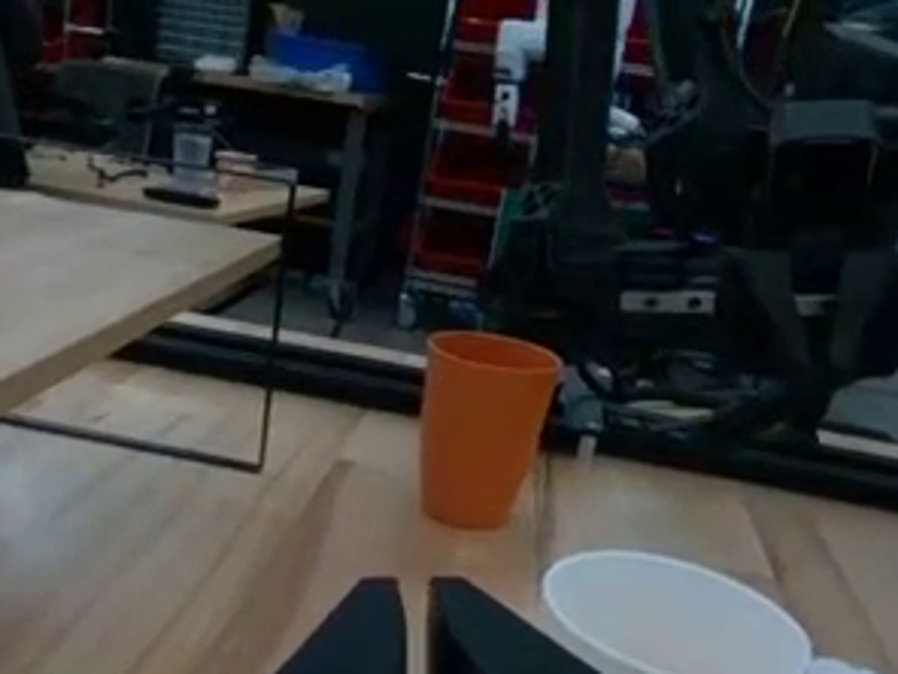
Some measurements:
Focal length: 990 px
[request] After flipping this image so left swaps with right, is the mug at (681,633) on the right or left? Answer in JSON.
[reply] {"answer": "left"}
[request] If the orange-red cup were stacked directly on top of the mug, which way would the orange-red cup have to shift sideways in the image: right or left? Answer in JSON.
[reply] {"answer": "right"}
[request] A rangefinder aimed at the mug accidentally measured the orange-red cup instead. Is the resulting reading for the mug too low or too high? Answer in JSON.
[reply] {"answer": "too high"}
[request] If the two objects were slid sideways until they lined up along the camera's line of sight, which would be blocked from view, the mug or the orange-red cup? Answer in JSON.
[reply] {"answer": "the orange-red cup"}
